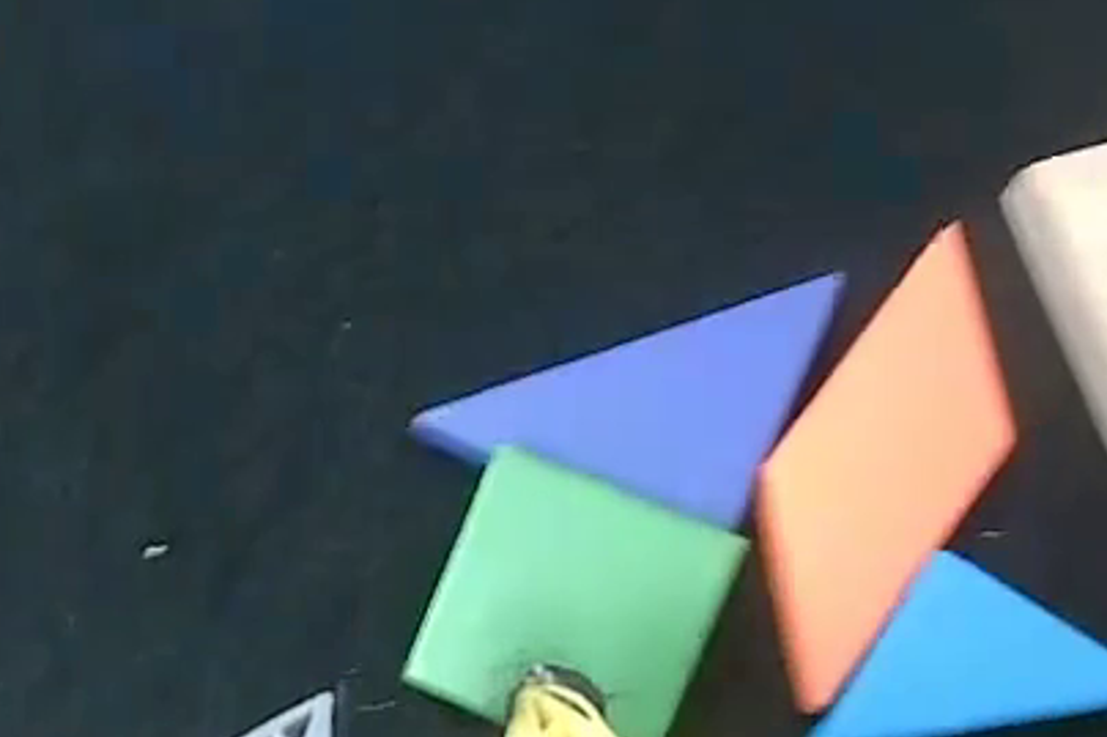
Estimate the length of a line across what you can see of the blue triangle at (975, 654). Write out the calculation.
True size ≈ 2.2 cm
Edge pixels: (959, 557), (987, 727)
Apparent size = √((987 - 959)² + (727 - 557)²) = 172 px
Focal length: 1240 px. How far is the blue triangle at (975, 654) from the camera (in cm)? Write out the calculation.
Depth = focal length · true size / apparent size = 1240 · 2.2 / 172 = 15.9 cm
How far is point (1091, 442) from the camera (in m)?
0.17
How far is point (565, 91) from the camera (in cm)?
19.5
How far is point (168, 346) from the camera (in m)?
0.19
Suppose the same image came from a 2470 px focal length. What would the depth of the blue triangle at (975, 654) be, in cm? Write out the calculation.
Depth = focal length · true size / apparent size = 2470 · 2.2 / 172 = 31.6 cm
